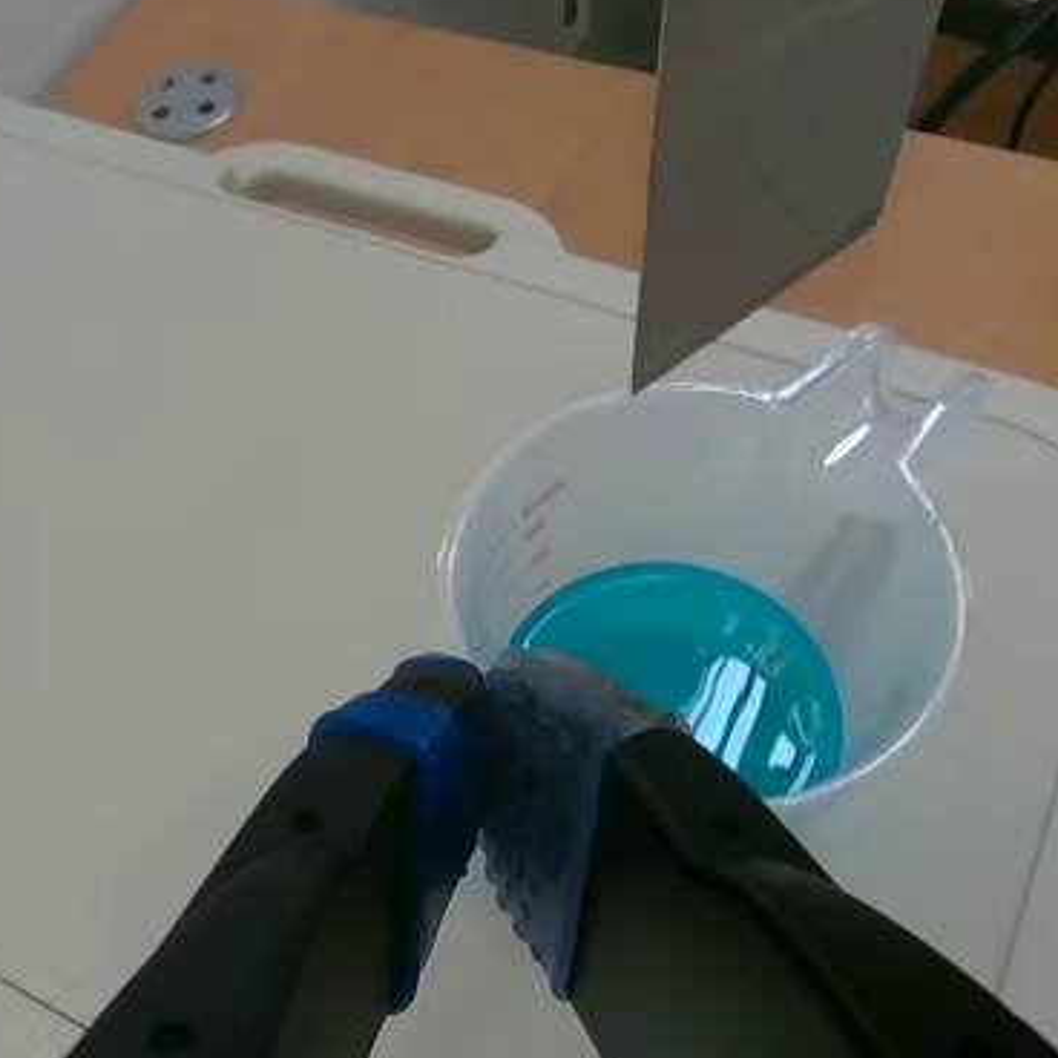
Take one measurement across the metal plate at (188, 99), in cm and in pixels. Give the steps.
Physical size ≈ 7.4 cm
Opposite edges: (136, 100), (240, 100)
Apparent size = 240 - 136 = 104 px
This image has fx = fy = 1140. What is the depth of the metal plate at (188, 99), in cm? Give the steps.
Depth = focal length · physical size / apparent size = 1140 · 7.4 / 104 = 81.1 cm
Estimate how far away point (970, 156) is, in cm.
65.2
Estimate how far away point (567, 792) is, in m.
0.10
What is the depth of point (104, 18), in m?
0.80
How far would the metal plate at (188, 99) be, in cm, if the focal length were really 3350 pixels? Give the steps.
Depth = focal length · physical size / apparent size = 3350 · 7.4 / 104 = 238.4 cm
